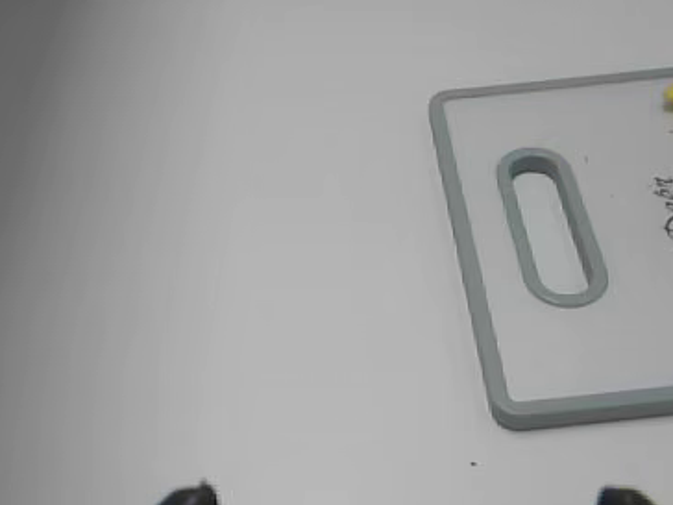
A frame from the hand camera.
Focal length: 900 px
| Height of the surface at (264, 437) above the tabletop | 0 mm |
